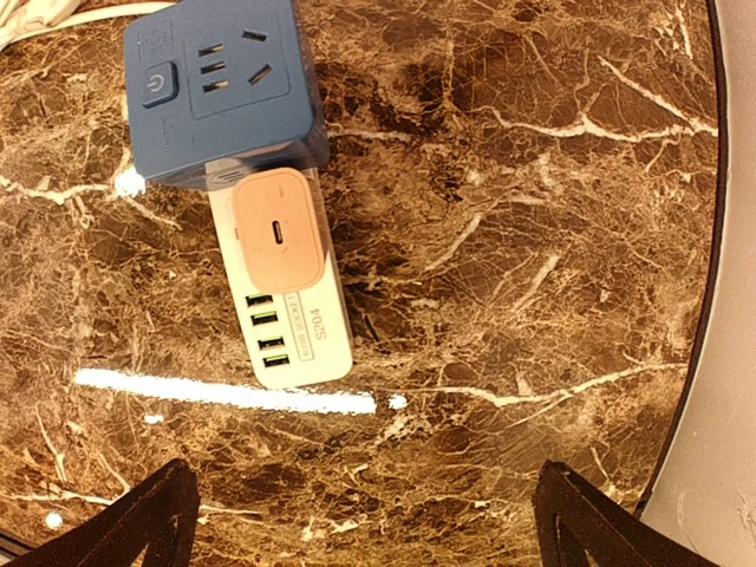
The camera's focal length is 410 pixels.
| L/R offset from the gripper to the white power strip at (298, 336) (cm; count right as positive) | -3.3 |
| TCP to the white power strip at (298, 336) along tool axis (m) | 0.095 |
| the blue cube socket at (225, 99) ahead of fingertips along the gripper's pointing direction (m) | 0.057 |
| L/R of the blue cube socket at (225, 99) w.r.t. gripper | left |
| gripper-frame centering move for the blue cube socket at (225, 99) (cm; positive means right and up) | [-4.3, 9.0] |
